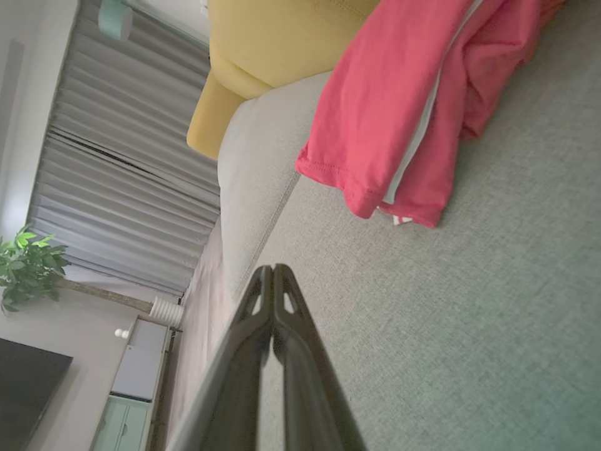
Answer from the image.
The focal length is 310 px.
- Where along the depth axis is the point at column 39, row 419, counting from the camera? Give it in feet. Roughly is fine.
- That's 6 ft.
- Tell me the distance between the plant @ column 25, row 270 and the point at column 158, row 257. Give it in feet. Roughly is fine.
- They're about 5 ft apart.
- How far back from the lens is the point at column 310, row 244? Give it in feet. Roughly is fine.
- 1 ft, roughly.
